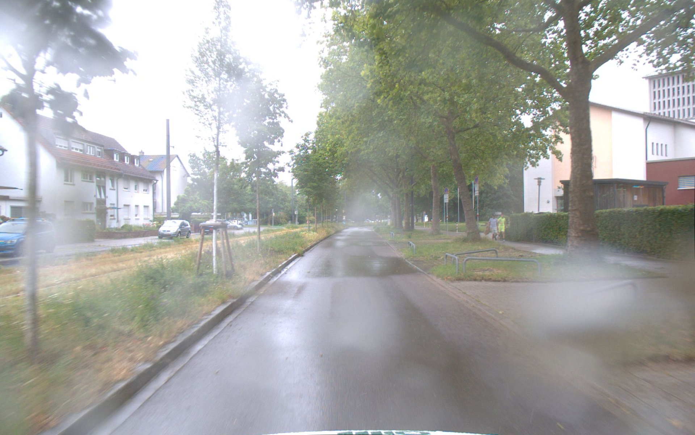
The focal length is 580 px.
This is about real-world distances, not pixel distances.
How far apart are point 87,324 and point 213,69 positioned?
23.7ft

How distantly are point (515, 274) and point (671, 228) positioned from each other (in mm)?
6542

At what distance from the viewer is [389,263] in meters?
20.6

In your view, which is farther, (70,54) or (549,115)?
(549,115)

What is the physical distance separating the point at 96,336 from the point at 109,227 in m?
55.8

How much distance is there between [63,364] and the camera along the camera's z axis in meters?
5.60

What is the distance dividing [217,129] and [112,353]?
7740mm

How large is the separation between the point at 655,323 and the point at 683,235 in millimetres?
11221

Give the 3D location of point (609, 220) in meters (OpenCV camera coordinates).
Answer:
(9.36, 0.22, 21.37)

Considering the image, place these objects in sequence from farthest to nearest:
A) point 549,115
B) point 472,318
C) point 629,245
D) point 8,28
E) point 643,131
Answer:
point 643,131, point 549,115, point 629,245, point 472,318, point 8,28

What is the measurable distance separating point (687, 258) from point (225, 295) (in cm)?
1346

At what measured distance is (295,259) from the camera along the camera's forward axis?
2142 centimetres

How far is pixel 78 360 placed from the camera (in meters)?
5.56

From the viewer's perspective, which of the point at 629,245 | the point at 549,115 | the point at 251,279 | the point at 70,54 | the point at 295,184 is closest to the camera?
the point at 70,54

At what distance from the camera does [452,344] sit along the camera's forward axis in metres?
7.10

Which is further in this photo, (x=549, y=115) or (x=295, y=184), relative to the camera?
(x=295, y=184)

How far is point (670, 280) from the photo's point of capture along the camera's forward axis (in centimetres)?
1236

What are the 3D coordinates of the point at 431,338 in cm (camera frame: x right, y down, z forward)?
(101, 152, 751)

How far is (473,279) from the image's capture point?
47.1 feet

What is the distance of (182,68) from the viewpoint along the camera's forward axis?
13.3 meters

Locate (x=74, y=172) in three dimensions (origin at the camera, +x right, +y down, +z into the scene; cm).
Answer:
(-2472, -354, 5188)

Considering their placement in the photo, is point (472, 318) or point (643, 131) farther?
point (643, 131)

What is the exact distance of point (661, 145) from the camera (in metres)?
69.6
